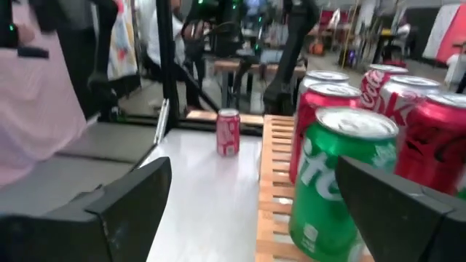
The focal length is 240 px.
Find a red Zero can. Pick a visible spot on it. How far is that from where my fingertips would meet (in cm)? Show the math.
Where the fingertips would meet: pixel (255, 172), depth: about 10.9 cm
Red Zero can: pixel (228, 113), depth: about 62.7 cm
Forward = object depth - fingertip depth = 62.7 - 10.9 = 51.8 cm
Right of the fingertips: about -2.1 cm
Down from the fingertips: about -6.7 cm
Straight-line distance = sqrt(forward^2 + right^2 + down^2) = sqrt(51.8^2 + (-2.1)^2 + (-6.7)^2) = 52.3 cm
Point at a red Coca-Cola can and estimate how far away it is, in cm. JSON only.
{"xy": [405, 91], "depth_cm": 29.3}
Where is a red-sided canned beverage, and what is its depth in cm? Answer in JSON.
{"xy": [377, 76], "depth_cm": 37.4}
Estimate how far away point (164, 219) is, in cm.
46.0
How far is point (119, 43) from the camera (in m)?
3.13
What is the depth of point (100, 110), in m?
0.84
